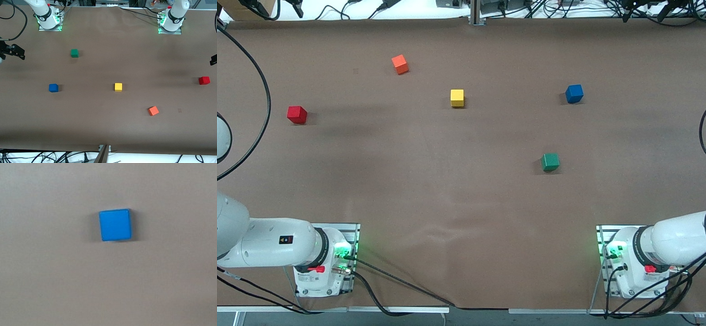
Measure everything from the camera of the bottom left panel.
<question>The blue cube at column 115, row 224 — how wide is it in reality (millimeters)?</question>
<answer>52 millimeters</answer>
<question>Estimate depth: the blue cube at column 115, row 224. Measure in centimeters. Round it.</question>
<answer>52 centimeters</answer>
